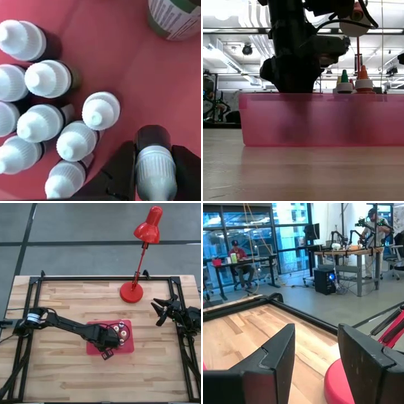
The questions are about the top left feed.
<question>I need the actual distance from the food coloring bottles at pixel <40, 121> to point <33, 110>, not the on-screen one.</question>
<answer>Somewhere around 0.8 cm.</answer>
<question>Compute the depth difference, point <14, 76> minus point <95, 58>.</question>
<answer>Around -3.0 cm, I think.</answer>
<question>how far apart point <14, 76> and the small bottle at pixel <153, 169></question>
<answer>Looks like 8.2 cm.</answer>
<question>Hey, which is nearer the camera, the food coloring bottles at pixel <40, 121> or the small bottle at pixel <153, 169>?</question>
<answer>The small bottle is in front.</answer>
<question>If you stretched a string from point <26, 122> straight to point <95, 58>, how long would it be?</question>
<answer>Close to 6.0 cm.</answer>
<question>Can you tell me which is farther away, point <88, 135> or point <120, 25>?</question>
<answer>The more distant is point <120, 25>.</answer>
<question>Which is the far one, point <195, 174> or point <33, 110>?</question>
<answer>It would be point <33, 110>.</answer>
